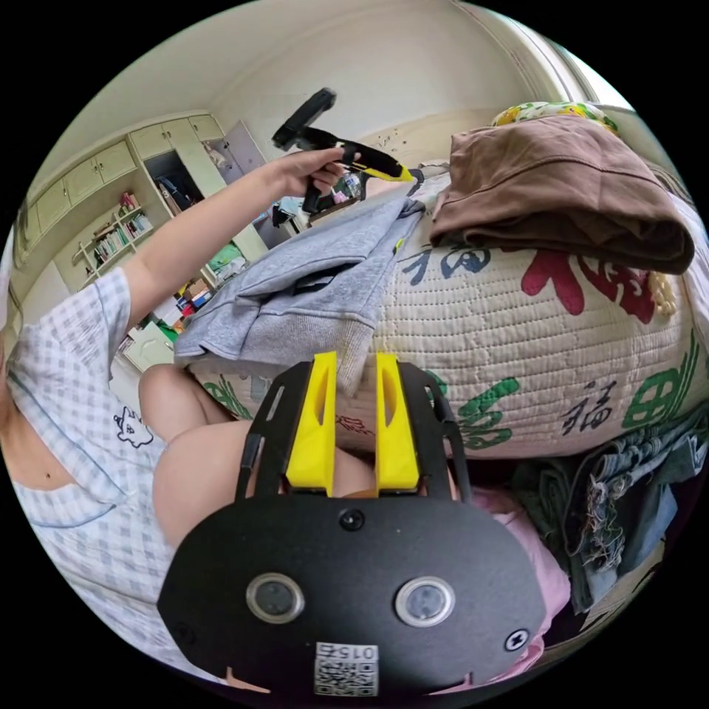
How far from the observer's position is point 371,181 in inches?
49.93

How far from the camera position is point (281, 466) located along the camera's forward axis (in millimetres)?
62

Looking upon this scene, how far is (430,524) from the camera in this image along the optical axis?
42 mm

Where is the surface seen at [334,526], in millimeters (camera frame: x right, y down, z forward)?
(-5, 42, 42)

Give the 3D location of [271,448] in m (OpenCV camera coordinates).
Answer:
(-0.030, 0.032, 0.067)

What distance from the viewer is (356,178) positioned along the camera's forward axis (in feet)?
5.03

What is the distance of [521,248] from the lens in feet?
0.42

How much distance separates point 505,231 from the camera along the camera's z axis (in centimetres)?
13.1

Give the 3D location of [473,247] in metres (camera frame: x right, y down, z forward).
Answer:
(0.112, -0.107, 0.162)

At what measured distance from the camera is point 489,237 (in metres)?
0.15

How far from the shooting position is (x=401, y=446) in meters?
0.07

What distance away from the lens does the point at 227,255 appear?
195.4cm

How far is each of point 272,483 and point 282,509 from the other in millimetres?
13
